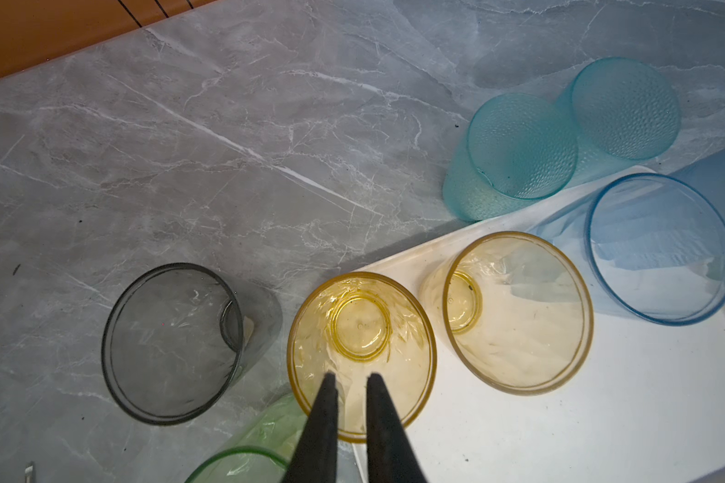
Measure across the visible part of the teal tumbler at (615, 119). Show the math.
Real size ≈ 8.0 cm
Edges: (596, 61), (630, 165)
Size in the image = sqrt((630 - 596)^2 + (165 - 61)^2) = 109 px
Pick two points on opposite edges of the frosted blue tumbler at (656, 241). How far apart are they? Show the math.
Real size ≈ 8.9 cm
Edges: (591, 296), (706, 200)
Size in the image = sqrt((706 - 591)^2 + (296 - 200)^2) = 150 px
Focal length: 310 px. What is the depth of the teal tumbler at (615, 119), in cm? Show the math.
Depth = focal length * real size / size in the image = 310 * 8.0 / 109 = 22.8 cm
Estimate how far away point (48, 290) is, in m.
0.328
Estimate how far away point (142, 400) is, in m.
0.176
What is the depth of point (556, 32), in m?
0.376
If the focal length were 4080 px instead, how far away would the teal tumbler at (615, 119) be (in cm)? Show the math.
Depth = focal length * real size / size in the image = 4080 * 8.0 / 109 = 299.4 cm
